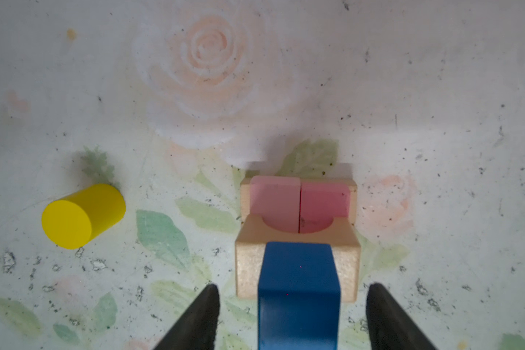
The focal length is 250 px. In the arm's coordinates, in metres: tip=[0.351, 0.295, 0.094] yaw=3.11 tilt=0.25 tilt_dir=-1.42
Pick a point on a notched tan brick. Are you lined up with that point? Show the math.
Notched tan brick: pixel (250, 268)
Going straight down, the gripper lands at: (290, 299)
Offset right in the image ≈ -0.020 m
Offset up in the image ≈ -0.003 m
Image right, in the arm's axes = (cos(yaw), sin(yaw)) = (cos(3.11), sin(3.11)) = (-1.000, 0.032)
Image up, in the arm's axes = (-sin(yaw), cos(yaw)) = (-0.032, -1.000)
Move = offset right * image right + offset up * image up = -0.020 * (-1.000, 0.032) + (-0.003) * (-0.032, -1.000) = (0.020, 0.002) m
Target = tip + move = (0.351, 0.295) + (0.020, 0.002) = (0.371, 0.297) m
Distance to move = sqrt(0.020^2 + 0.002^2) = 0.02010 m
Lined up (within 0.02 m)? 0.02010 >= 0.02, so no
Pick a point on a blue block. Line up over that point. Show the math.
Blue block: pixel (299, 301)
Going straight down, the gripper lands at: (290, 299)
Offset right in the image ≈ 0.004 m
Offset up in the image ≈ 0.006 m
Image right, in the arm's axes = (cos(yaw), sin(yaw)) = (cos(3.11), sin(3.11)) = (-1.000, 0.032)
Image up, in the arm's axes = (-sin(yaw), cos(yaw)) = (-0.032, -1.000)
Move = offset right * image right + offset up * image up = 0.004 * (-1.000, 0.032) + 0.006 * (-0.032, -1.000) = (-0.004, -0.006) m
Target = tip + move = (0.351, 0.295) + (-0.004, -0.006) = (0.347, 0.289) m
Distance to move = sqrt((-0.004)^2 + (-0.006)^2) = 0.007 m
Lined up before the move (within 0.02 m)? 0.007 < 0.02, so yes
